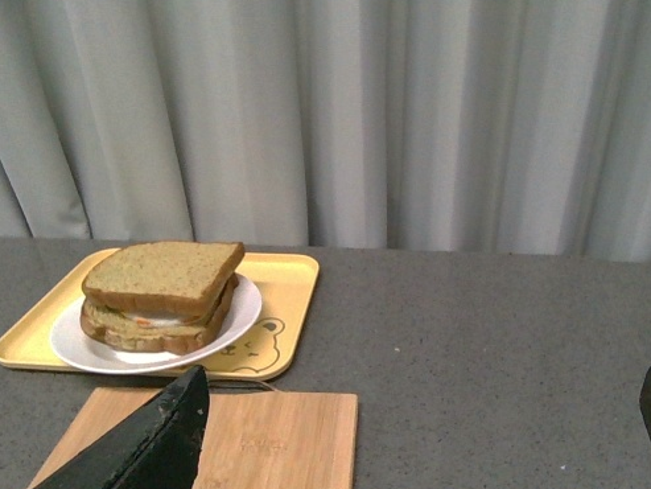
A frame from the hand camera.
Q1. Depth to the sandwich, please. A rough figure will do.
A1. 49 centimeters

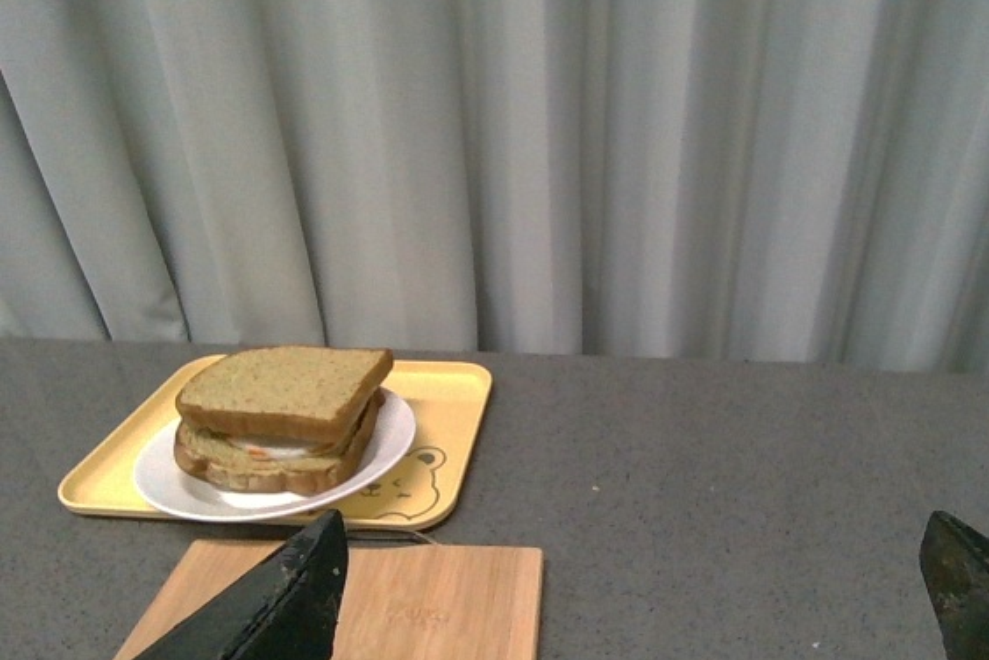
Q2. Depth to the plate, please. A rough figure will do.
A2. 49 centimeters

